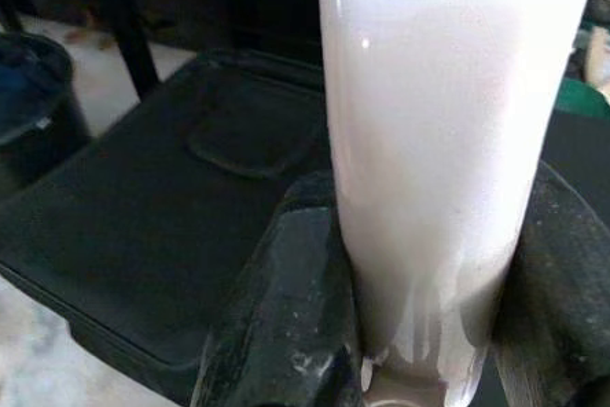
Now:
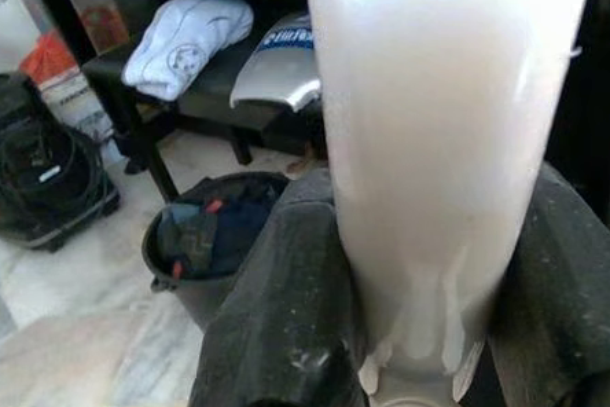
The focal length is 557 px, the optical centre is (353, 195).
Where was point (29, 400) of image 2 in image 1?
out of view
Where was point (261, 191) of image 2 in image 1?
[18, 55]
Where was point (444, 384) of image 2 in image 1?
on the gripper
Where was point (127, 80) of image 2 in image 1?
out of view
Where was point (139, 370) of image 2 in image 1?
out of view
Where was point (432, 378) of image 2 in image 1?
on the gripper
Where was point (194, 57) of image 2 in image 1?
out of view
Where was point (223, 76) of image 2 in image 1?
out of view
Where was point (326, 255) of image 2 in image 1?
on the gripper
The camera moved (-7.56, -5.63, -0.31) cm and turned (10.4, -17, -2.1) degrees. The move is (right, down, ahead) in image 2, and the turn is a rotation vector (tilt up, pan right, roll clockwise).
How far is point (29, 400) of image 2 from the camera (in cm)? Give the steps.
Match in image 1: out of view, so can't triangulate
Estimated depth ≈ 109.1 cm
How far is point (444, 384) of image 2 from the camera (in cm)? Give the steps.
Match in image 1: it moves with the camera, so can't triangulate
Estimated depth ≈ 8.2 cm
